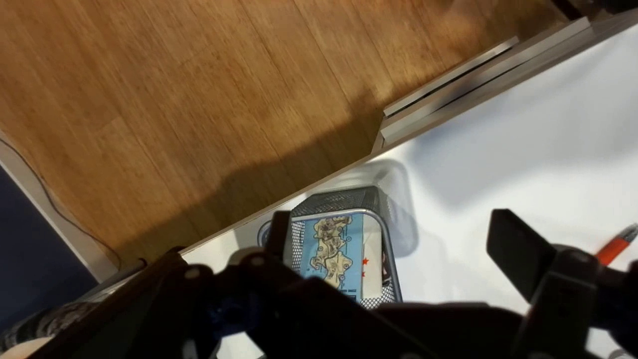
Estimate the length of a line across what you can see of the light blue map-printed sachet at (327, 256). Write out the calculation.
True span ≈ 5.3 cm
Edges: (301, 255), (362, 258)
Apparent span = √((362 - 301)² + (258 - 255)²) = 61 px
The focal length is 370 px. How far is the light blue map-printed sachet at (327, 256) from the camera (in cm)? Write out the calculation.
Distance from the camera = focal length · true span / apparent span = 370 · 5.3 / 61 = 32.1 cm
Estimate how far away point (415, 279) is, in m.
0.371
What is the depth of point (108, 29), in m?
1.193
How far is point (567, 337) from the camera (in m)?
0.075
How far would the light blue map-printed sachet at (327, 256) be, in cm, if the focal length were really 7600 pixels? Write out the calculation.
Distance from the camera = focal length · true span / apparent span = 7600 · 5.3 / 61 = 660.3 cm
